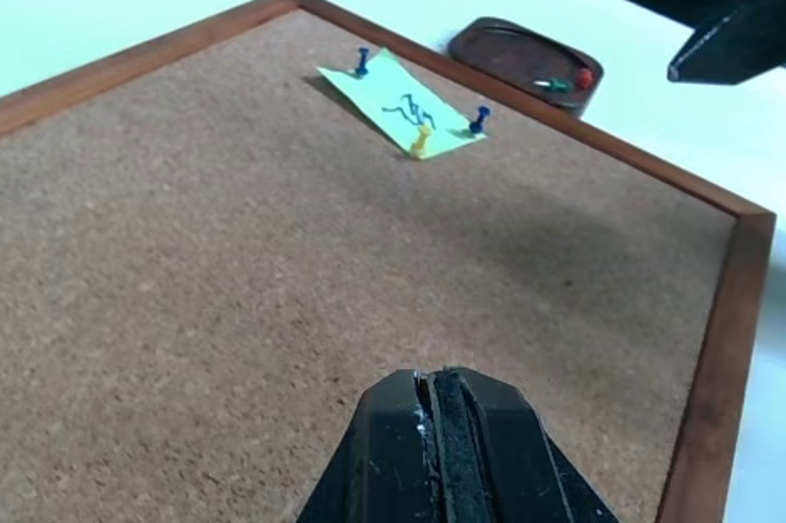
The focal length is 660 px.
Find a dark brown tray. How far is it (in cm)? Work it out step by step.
Location: (524, 64)
Edge pixels: (464, 29), (593, 92)
Apparent size = sqrt((593 - 464)**2 + (92 - 29)**2) = 144 px
Physical size ~ 8.8 cm
Depth = focal length * physical size / apparent size = 660 * 8.8 / 144 = 40.3 cm
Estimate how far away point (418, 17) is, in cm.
41.3
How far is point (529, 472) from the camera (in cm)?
6.8
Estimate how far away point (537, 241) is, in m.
0.270
